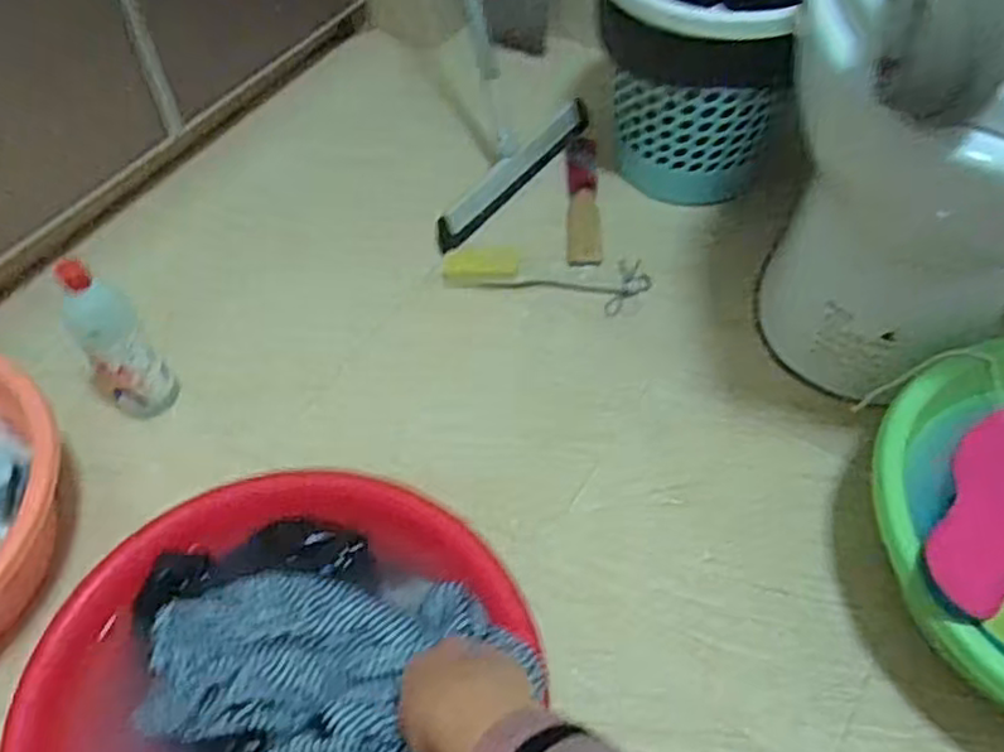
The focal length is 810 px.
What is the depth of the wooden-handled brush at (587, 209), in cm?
102.7
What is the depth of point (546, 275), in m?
0.94
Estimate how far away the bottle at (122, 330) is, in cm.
78.9
